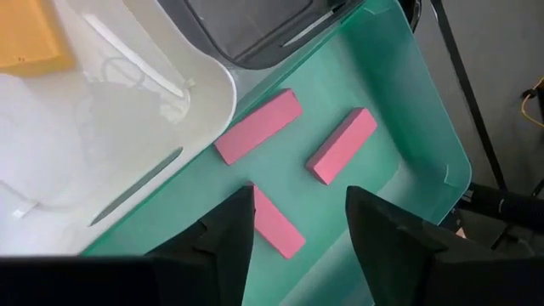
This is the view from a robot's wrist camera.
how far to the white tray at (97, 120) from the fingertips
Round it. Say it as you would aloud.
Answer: Fifteen centimetres
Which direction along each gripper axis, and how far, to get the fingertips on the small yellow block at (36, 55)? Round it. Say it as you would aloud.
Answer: Thirteen centimetres to the left, then five centimetres up, then five centimetres forward
